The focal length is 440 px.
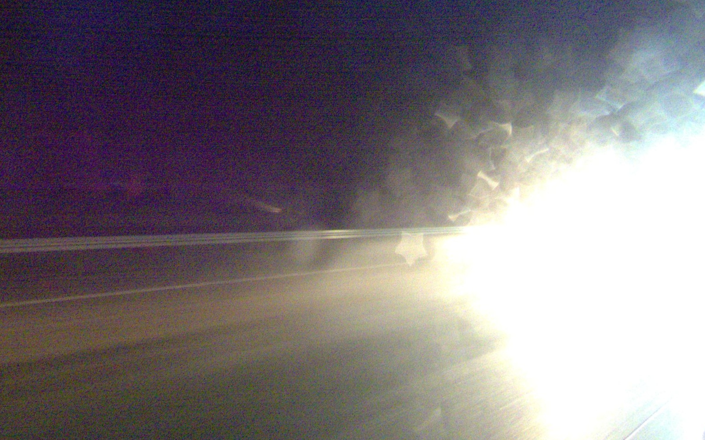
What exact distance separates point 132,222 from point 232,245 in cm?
384

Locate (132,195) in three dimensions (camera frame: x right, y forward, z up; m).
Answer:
(-12.51, 25.46, 1.34)

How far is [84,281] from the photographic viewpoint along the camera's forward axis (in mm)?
10988

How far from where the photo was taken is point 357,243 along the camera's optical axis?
1860 cm

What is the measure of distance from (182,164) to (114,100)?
726cm

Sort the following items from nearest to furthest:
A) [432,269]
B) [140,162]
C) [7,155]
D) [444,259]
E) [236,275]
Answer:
1. [236,275]
2. [432,269]
3. [444,259]
4. [7,155]
5. [140,162]

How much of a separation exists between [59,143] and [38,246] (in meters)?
10.1

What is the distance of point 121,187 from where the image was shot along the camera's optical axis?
1020 inches

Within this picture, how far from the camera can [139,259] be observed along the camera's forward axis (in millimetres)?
12798

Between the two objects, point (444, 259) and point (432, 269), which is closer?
point (432, 269)

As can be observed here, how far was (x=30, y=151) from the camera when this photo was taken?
18.1 metres

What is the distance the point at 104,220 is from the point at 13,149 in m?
5.38

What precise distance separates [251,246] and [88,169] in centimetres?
1734

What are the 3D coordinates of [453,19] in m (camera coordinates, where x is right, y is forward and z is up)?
(0.29, 1.23, 0.55)

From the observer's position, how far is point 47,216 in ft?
50.5

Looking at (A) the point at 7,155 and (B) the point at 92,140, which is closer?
(A) the point at 7,155

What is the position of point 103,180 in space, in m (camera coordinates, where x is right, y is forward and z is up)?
(-14.52, 26.14, 2.22)

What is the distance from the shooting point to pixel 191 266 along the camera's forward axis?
12269 mm

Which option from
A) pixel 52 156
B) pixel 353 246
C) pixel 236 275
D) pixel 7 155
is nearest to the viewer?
pixel 236 275

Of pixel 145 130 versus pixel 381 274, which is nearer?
pixel 381 274

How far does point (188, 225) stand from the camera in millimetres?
17734

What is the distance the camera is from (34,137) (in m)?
18.1

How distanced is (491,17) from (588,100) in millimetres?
70413
